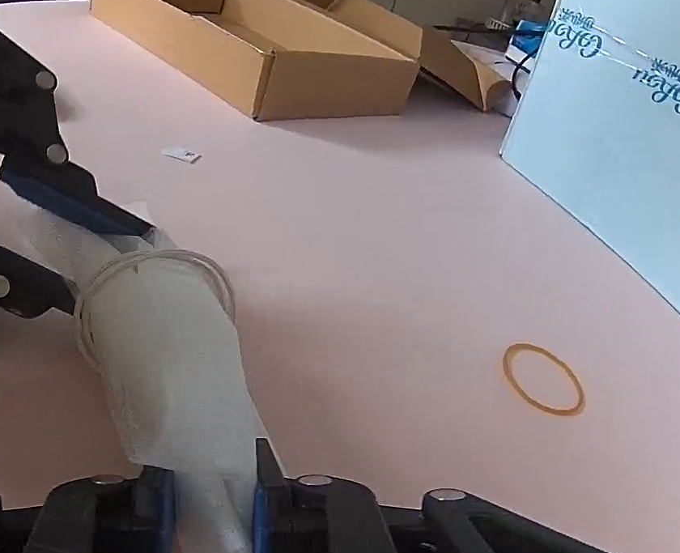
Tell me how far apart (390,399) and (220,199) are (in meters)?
0.140

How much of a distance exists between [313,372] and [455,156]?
11.49 inches

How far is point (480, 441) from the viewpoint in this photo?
22.1cm

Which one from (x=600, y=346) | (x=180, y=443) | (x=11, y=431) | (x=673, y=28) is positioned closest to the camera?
(x=180, y=443)

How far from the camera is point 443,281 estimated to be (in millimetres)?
305

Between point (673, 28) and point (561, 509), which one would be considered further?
point (673, 28)

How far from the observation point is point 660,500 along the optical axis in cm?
22.7

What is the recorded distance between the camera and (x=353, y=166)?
38.7 cm

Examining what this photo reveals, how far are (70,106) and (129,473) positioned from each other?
10.49 inches

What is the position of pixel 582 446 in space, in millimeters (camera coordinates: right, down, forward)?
(107, 70, 239)

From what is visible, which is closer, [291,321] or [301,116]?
[291,321]

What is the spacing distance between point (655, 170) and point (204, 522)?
40.0cm

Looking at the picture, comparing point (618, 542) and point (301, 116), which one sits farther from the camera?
point (301, 116)

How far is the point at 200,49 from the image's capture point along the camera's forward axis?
1.360 feet

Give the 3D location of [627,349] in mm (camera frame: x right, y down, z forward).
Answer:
(168, 38, 318)

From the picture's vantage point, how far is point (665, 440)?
0.857 feet

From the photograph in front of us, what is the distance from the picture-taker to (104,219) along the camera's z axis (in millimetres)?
191

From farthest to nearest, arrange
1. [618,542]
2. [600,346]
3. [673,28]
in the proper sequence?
1. [673,28]
2. [600,346]
3. [618,542]

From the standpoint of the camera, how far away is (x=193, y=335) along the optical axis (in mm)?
146

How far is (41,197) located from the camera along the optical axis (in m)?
0.183

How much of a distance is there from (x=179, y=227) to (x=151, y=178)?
0.153ft

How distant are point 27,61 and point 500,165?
391 mm

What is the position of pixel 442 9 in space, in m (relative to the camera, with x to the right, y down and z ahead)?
(0.469, -1.099, 2.331)
